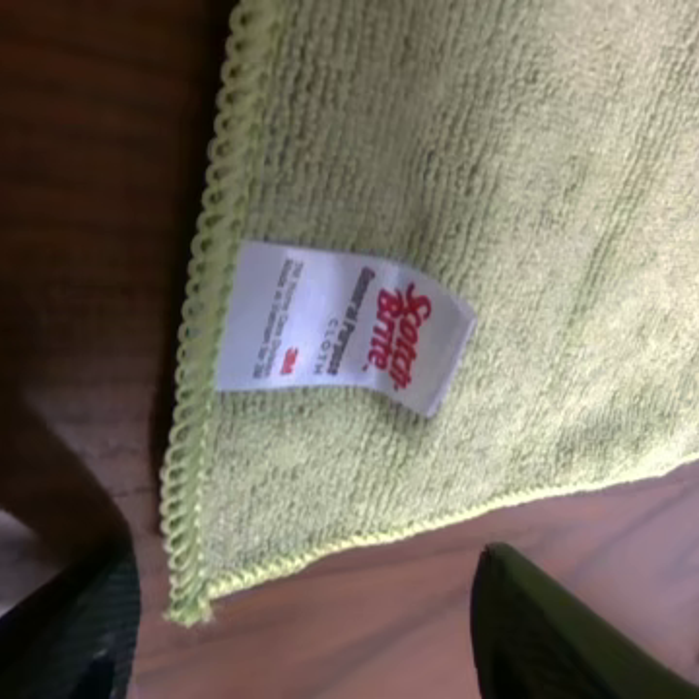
1. Left or right: which way must the jaws travel to line up with the cloth at pixel (630, 162)?
A) left
B) right
B
2. which way in the cam pic up or down so the jaws face the cloth at pixel (630, 162)
A) down
B) up
B
3. How far ahead of the fingertips is the cloth at pixel (630, 162), measured along the gripper's pointing direction?
A) 5 centimetres
B) 10 centimetres
C) 3 centimetres
A
4. What's the planar correction from the current tool axis to the white tag at pixel (340, 321)?
A) 1 centimetre right and 4 centimetres up
B) 1 centimetre right and 4 centimetres down
A
